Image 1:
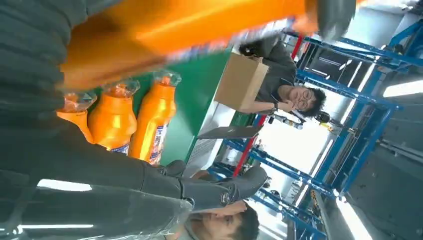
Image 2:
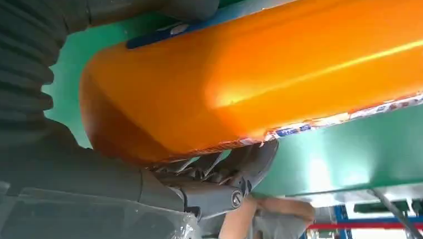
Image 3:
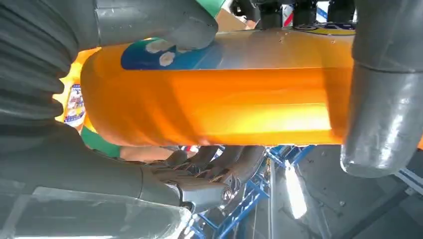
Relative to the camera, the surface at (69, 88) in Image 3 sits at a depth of 13 in.
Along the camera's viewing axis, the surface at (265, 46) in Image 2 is 3 in out.
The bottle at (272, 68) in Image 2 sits 3 in from the camera.
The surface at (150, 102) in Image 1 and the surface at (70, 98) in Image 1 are 7 in apart.
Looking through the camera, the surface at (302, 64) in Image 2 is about 3 in away.
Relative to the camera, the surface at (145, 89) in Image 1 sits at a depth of 18 in.
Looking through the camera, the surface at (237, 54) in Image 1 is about 34 in away.
